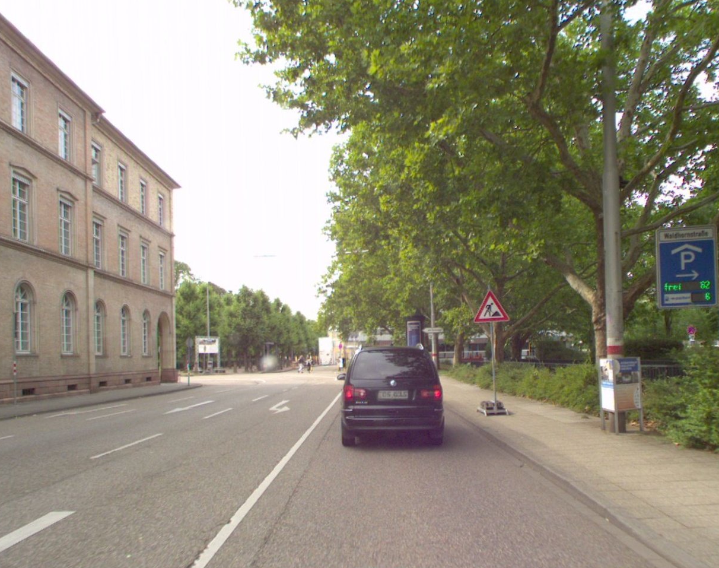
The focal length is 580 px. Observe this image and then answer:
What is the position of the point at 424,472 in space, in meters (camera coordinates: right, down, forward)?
(0.85, 2.44, 7.30)

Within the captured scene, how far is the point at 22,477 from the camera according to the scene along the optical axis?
7.16 metres

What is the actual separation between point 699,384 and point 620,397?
4.93ft

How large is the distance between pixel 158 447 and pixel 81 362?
18854mm

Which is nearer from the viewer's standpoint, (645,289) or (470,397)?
(645,289)

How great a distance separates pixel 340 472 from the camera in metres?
7.28

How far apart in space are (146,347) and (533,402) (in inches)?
1037

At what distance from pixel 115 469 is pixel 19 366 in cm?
1670

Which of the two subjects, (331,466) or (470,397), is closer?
(331,466)

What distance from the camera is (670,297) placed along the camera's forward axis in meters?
11.3

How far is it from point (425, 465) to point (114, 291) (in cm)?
2695

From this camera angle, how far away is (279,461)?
8157mm

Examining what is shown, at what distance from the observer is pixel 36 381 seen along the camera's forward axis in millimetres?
22242

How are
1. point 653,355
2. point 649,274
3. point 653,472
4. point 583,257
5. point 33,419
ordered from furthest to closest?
1. point 583,257
2. point 653,355
3. point 33,419
4. point 649,274
5. point 653,472

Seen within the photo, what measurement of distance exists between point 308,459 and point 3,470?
13.8 feet

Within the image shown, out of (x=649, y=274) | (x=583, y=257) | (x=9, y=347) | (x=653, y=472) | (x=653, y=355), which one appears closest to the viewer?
(x=653, y=472)

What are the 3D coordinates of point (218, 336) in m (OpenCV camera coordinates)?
(-18.10, 6.88, 73.70)

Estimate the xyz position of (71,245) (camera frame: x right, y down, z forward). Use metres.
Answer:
(-12.91, -1.60, 26.27)

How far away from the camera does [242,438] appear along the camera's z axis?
1057cm

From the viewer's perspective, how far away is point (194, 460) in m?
8.31

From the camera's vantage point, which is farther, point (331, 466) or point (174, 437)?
point (174, 437)

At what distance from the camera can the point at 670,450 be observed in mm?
7647

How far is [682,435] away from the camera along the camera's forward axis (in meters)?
7.90
